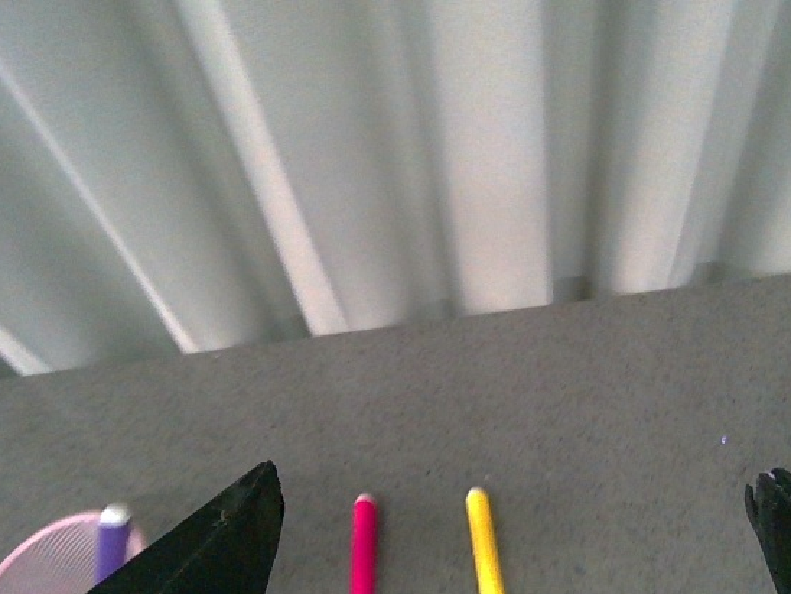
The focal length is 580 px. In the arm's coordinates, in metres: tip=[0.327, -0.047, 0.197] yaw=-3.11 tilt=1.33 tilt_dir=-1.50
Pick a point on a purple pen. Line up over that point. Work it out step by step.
Purple pen: pixel (114, 526)
Going straight down, the gripper lands: below the picture
Error right in the picture ≈ -0.226 m
Error up in the picture ≈ 0.103 m
Picture right, in the arm's axes = (cos(yaw), sin(yaw)) = (cos(-3.11), sin(-3.11)) = (-1.000, -0.032)
Picture up, in the arm's axes = (-sin(yaw), cos(yaw)) = (0.032, -1.000)
Move = error right × picture right + error up × picture up = -0.226 × (-1.000, -0.032) + 0.103 × (0.032, -1.000) = (0.229, -0.096) m
New position = tip + move = (0.327, -0.047) + (0.229, -0.096) = (0.556, -0.143) m
Length of the move = √(0.229² + (-0.096)²) = 0.248 m
Lined up to begin with (within 0.02 m)? 0.248 ≥ 0.02, so no
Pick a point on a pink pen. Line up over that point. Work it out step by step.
Pink pen: pixel (364, 509)
Going straight down, the gripper lands: below the picture
Error right in the picture ≈ -0.118 m
Error up in the picture ≈ 0.170 m
Picture right, in the arm's axes = (cos(yaw), sin(yaw)) = (cos(-3.11), sin(-3.11)) = (-1.000, -0.032)
Picture up, in the arm's axes = (-sin(yaw), cos(yaw)) = (0.032, -1.000)
Move = error right × picture right + error up × picture up = -0.118 × (-1.000, -0.032) + 0.170 × (0.032, -1.000) = (0.123, -0.166) m
New position = tip + move = (0.327, -0.047) + (0.123, -0.166) = (0.450, -0.213) m
Length of the move = √(0.123² + (-0.166)²) = 0.207 m
Lined up to begin with (within 0.02 m)? 0.207 ≥ 0.02, so no
